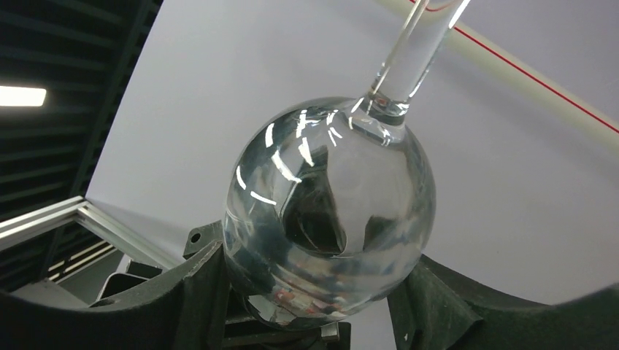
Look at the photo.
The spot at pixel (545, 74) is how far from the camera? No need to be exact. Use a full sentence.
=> The distance from the camera to the spot at pixel (545, 74) is 44cm.
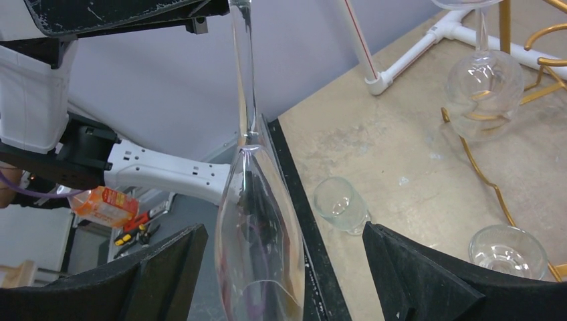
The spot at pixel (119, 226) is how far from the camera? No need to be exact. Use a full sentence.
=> The distance from the camera to the spot at pixel (119, 226) is 83cm.
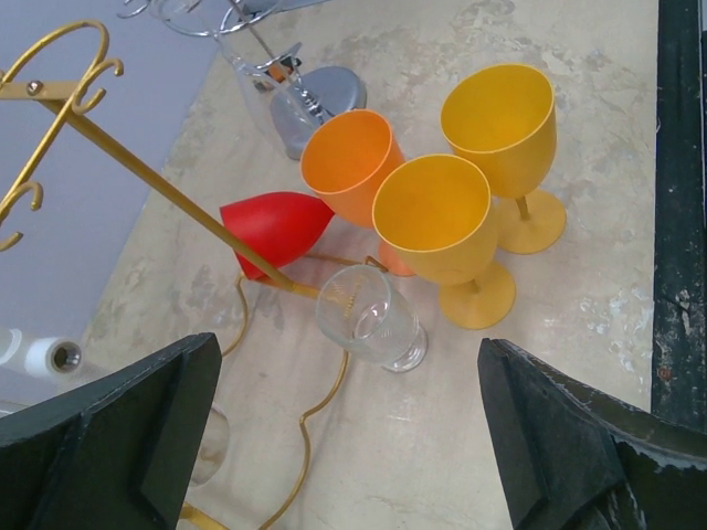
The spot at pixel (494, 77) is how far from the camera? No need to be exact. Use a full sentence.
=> The distance from the camera to the spot at pixel (494, 77) is 36cm.
